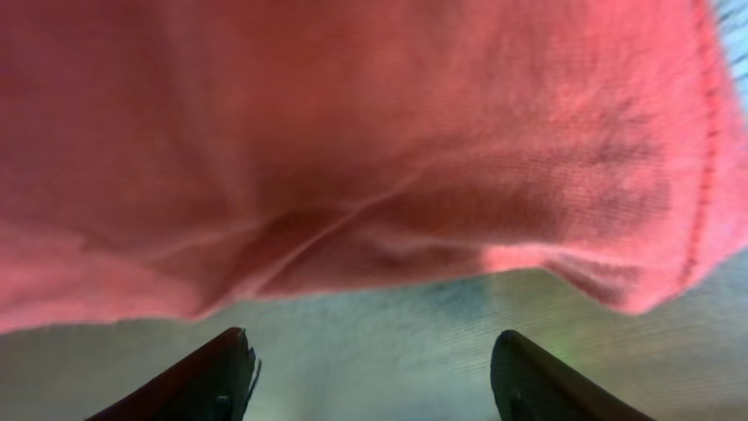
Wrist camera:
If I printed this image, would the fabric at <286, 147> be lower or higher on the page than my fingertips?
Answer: higher
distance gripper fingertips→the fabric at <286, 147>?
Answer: ~54 millimetres
